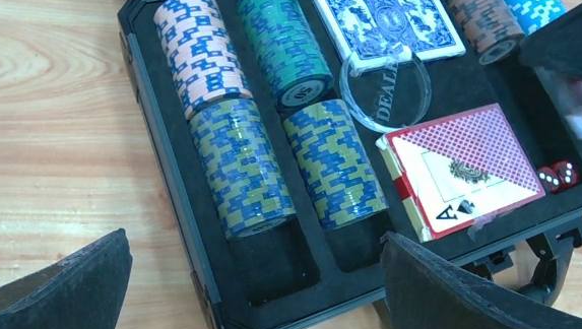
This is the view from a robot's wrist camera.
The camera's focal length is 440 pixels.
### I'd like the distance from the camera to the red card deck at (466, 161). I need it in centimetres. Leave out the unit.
26.8

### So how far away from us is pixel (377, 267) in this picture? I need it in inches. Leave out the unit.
9.3

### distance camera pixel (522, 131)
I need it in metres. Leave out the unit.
0.335

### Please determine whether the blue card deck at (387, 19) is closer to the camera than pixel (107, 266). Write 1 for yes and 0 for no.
0

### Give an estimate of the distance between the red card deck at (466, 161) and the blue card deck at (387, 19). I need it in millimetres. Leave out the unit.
105

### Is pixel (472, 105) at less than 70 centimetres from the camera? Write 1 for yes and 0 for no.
1

